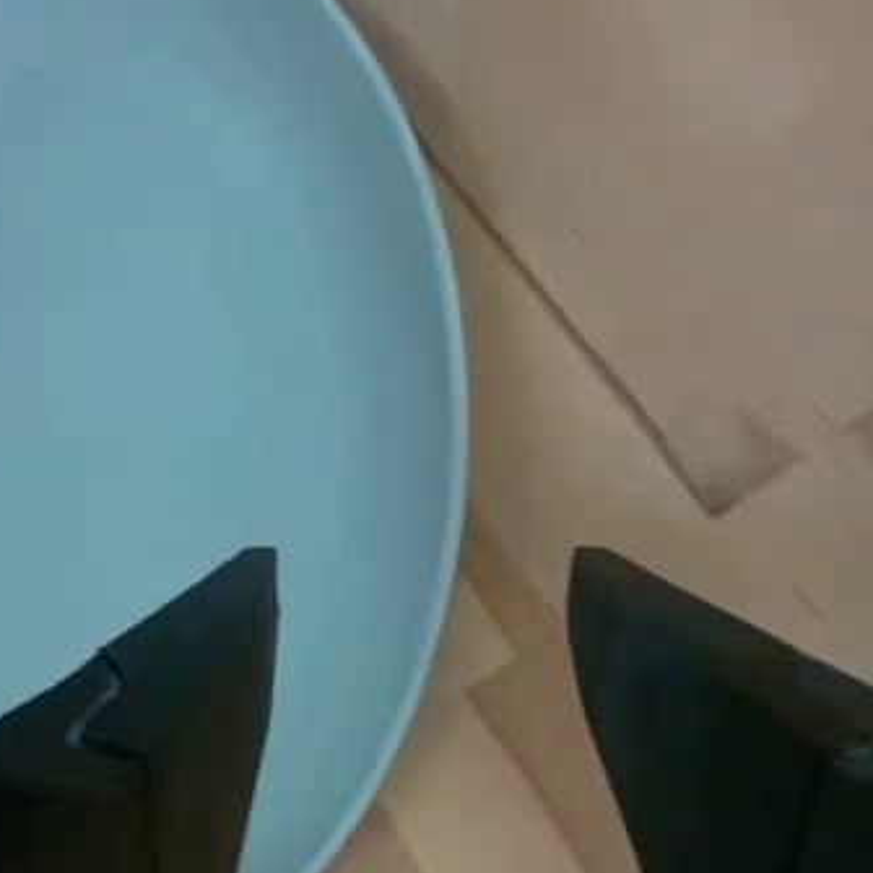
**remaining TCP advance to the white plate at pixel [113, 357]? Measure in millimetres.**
Around 112 millimeters forward.

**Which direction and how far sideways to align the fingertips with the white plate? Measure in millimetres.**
Approximately 77 millimeters to the left.

